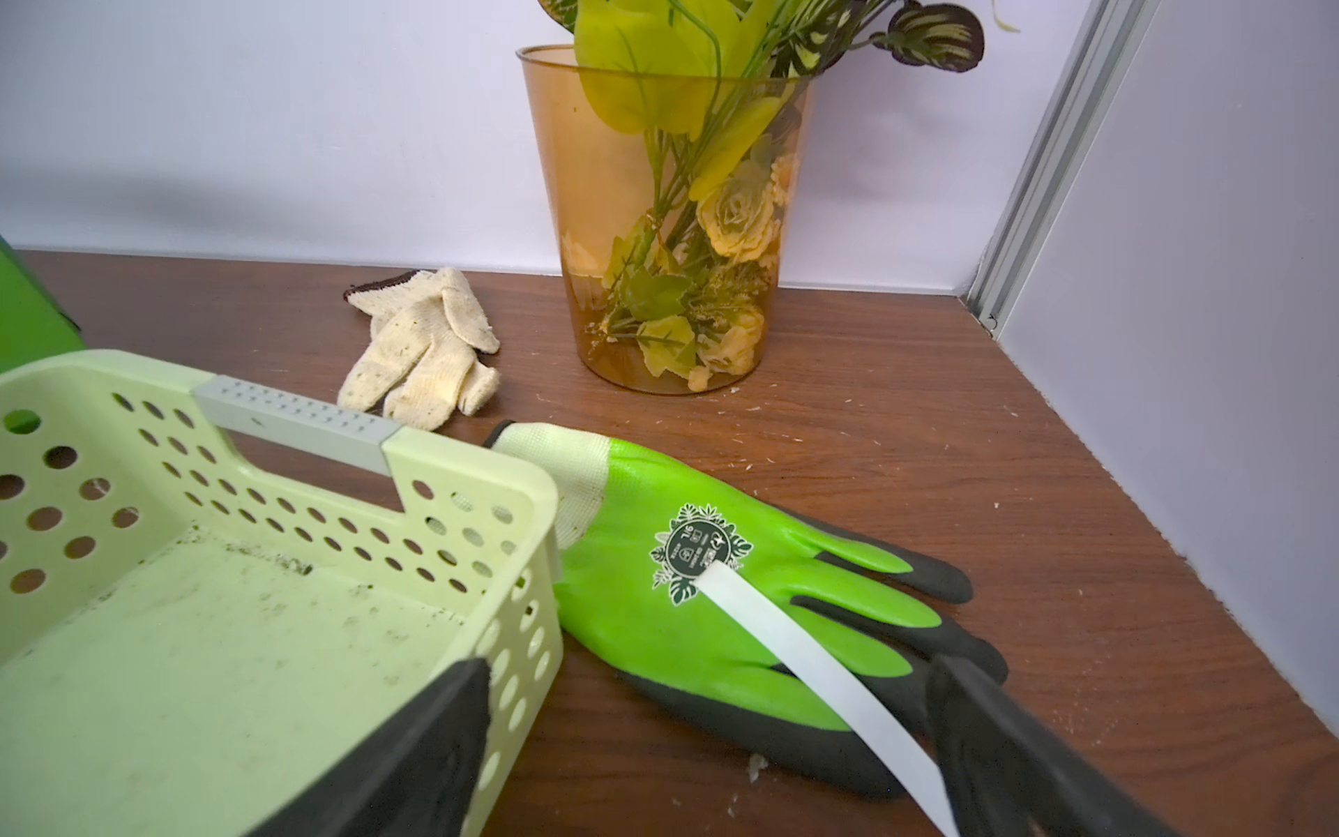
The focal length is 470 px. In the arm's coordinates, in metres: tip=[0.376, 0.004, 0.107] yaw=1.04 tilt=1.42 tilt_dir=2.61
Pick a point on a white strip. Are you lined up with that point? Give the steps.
White strip: pixel (796, 653)
Where the gripper would land if it went straight down: below the image
Error right in the image ~ 0.040 m
Error up in the image ~ 0.046 m
Image right, in the arm's axes = (cos(yaw), sin(yaw)) = (cos(1.04), sin(1.04)) = (0.506, 0.862)
Image up, in the arm's axes = (-sin(yaw), cos(yaw)) = (-0.862, 0.506)
Move = error right * image right + error up * image up = 0.040 * (0.506, 0.862) + 0.046 * (-0.862, 0.506) = (-0.019, 0.058) m
New position = tip + move = (0.376, 0.004) + (-0.019, 0.058) = (0.357, 0.062) m
Distance to move = sqrt((-0.019)**2 + 0.058**2) = 0.061 m
Lined up (within 0.02 m)? 0.061 >= 0.02, so no
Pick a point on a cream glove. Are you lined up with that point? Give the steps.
Cream glove: pixel (420, 353)
Where the gripper would land if it went straight down: below the image
Error right in the image ~ -0.182 m
Error up in the image ~ 0.234 m
Image right, in the arm's axes = (cos(yaw), sin(yaw)) = (cos(1.04), sin(1.04)) = (0.506, 0.862)
Image up, in the arm's axes = (-sin(yaw), cos(yaw)) = (-0.862, 0.506)
Move = error right * image right + error up * image up = -0.182 * (0.506, 0.862) + 0.234 * (-0.862, 0.506) = (-0.294, -0.038) m
New position = tip + move = (0.376, 0.004) + (-0.294, -0.038) = (0.082, -0.034) m
Distance to move = sqrt((-0.294)**2 + (-0.038)**2) = 0.296 m
Lined up (within 0.02 m)? 0.296 >= 0.02, so no
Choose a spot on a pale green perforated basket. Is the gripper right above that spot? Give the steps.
Pale green perforated basket: pixel (472, 472)
Where the gripper would land if it went straight down: below the image
Error right in the image ~ -0.068 m
Error up in the image ~ 0.062 m
Image right, in the arm's axes = (cos(yaw), sin(yaw)) = (cos(1.04), sin(1.04)) = (0.506, 0.862)
Image up, in the arm's axes = (-sin(yaw), cos(yaw)) = (-0.862, 0.506)
Move = error right * image right + error up * image up = -0.068 * (0.506, 0.862) + 0.062 * (-0.862, 0.506) = (-0.088, -0.027) m
New position = tip + move = (0.376, 0.004) + (-0.088, -0.027) = (0.288, -0.023) m
Distance to move = sqrt((-0.088)**2 + (-0.027)**2) = 0.092 m
Lined up (within 0.02 m)? 0.092 >= 0.02, so no
